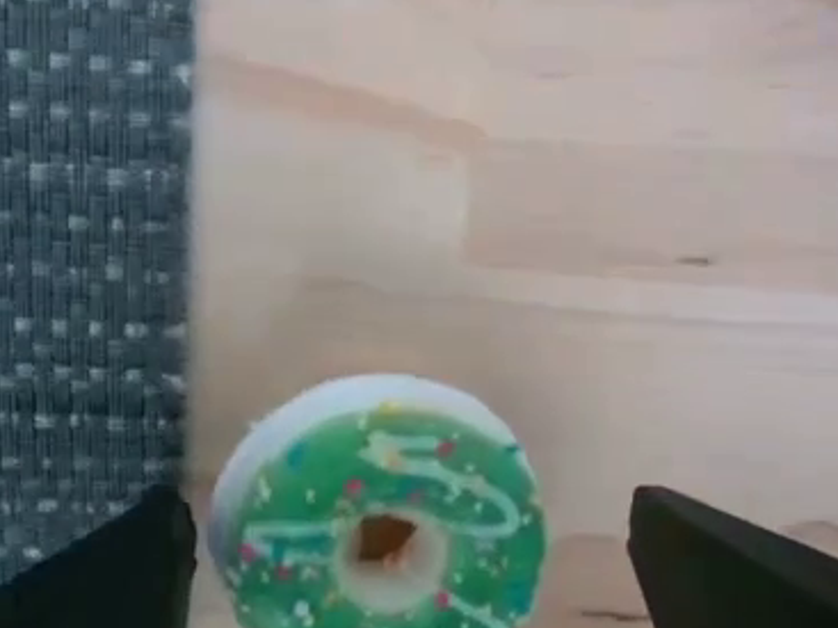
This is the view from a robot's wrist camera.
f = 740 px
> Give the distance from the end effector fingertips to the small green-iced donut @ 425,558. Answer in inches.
0.3 inches
